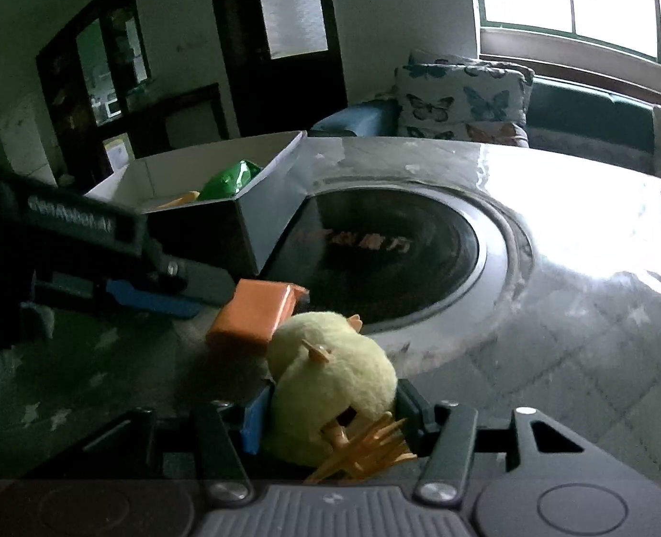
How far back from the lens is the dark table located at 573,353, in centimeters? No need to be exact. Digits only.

18

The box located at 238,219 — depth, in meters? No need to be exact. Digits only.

0.26

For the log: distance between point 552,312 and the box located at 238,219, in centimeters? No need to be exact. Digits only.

23

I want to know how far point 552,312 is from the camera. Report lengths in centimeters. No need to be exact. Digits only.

21

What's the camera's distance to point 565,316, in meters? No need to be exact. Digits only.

0.20

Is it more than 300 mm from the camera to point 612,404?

No.

